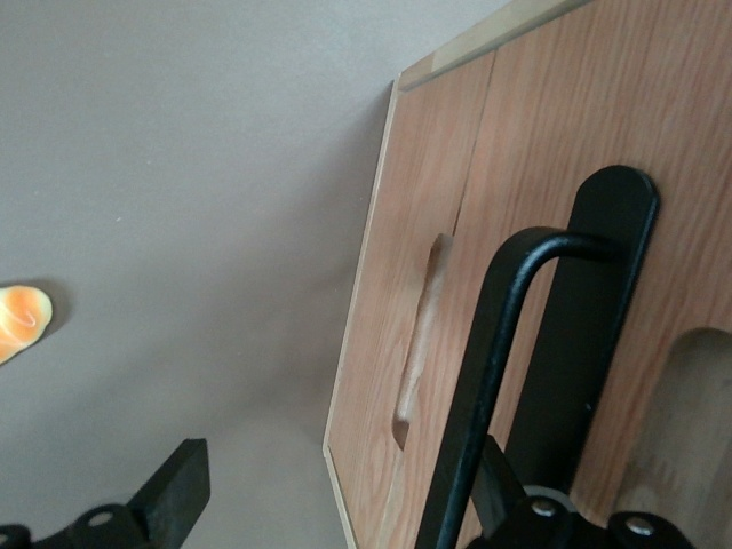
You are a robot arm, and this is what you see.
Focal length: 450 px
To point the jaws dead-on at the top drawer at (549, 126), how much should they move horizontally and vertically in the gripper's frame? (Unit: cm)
Right by 7.7 centimetres, up by 10.7 centimetres.
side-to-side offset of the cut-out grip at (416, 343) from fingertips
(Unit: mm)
Right by 39 millimetres.
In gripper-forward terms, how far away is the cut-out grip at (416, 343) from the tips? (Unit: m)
0.083 metres.
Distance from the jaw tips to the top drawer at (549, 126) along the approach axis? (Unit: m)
0.013 metres.
